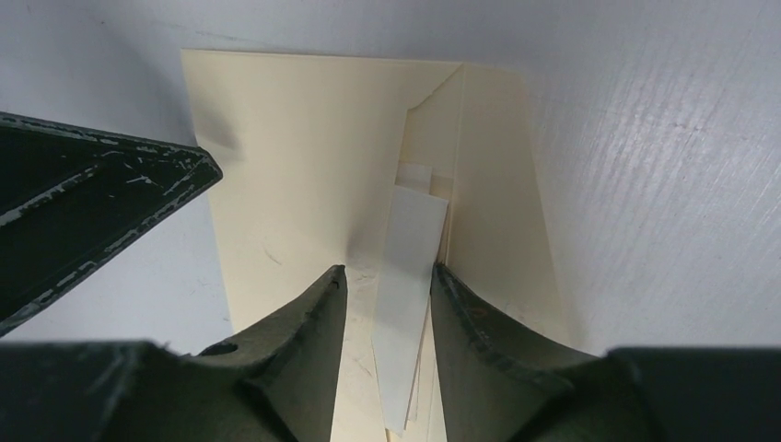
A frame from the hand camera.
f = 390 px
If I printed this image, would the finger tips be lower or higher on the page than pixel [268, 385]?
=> higher
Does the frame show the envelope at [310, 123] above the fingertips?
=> yes
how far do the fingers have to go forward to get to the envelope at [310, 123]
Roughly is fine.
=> 4 cm
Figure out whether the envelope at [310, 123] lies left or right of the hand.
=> left
